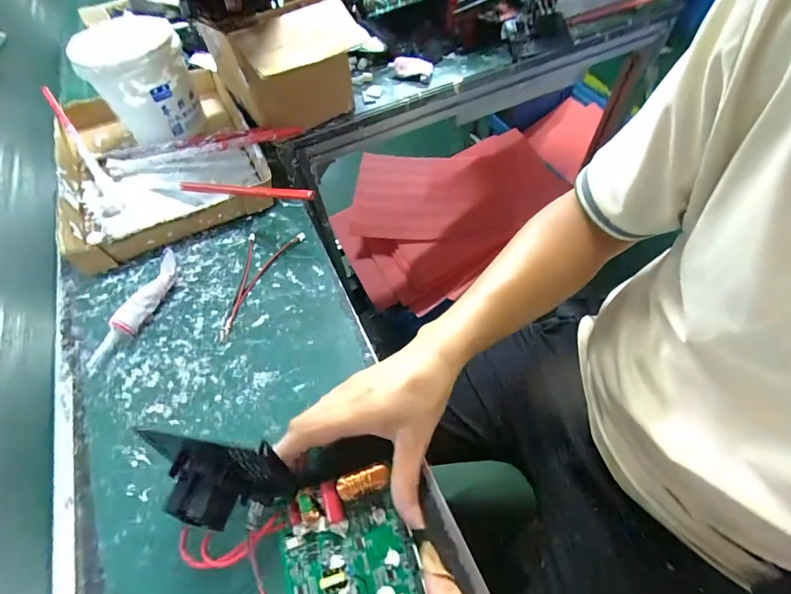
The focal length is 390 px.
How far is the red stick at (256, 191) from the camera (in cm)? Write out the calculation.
Opposite edges: (180, 187), (315, 195)
Actual span ≈ 15.1 cm
Span in the image = sqrt((315 - 180)^2 + (195 - 187)^2) = 135 px
Depth = focal length * actual span / span in the image = 390 * 15.1 / 135 = 43.6 cm
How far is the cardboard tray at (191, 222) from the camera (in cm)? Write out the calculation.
Opposite edges: (56, 231), (261, 151)
Actual span ≈ 29.7 cm
Span in the image = sqrt((261 - 56)^2 + (231 - 151)^2) = 220 px
Depth = focal length * actual span / span in the image = 390 * 29.7 / 220 = 52.6 cm
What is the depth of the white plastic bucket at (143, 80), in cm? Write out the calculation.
Opposite edges: (113, 18), (155, 145)
Actual span ≈ 18.0 cm
Span in the image = sqrt((155 - 113)^2 + (145 - 18)^2) = 134 px
Depth = focal length * actual span / span in the image = 390 * 18.0 / 134 = 52.4 cm
